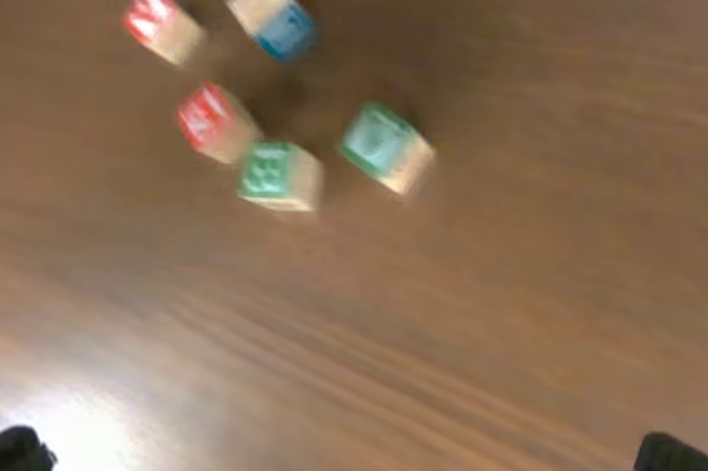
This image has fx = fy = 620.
With respect to the fingers, the red-lettered cube @ x=221, y=131 is located on the left.
In the pointing direction, the distance still to close between the jaws and the red-lettered cube @ x=221, y=131 is 272 millimeters.
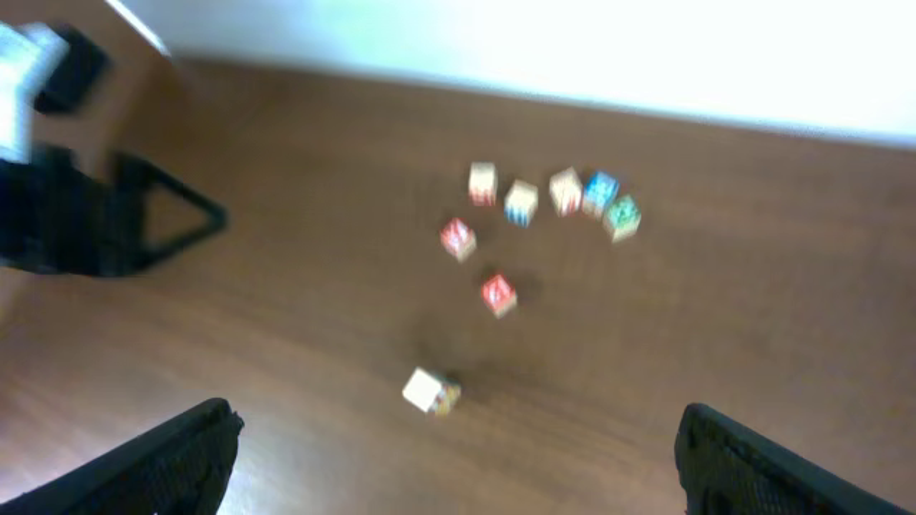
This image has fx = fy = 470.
With respect to the fingers, the red-lettered cube @ x=497, y=292 is located on the right.
In the pointing direction, the distance still to close between the jaws and the red-lettered cube @ x=497, y=292 is 394 millimeters.
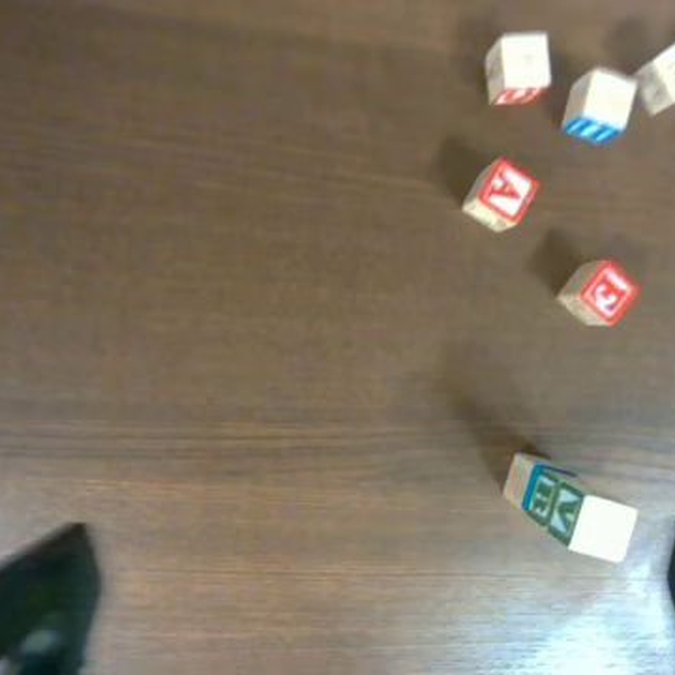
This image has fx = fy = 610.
With respect to the fingers, the red-lettered cube @ x=597, y=297 is located on the right.
In the pointing direction, the distance still to close between the jaws and the red-lettered cube @ x=597, y=297 is 278 millimeters.
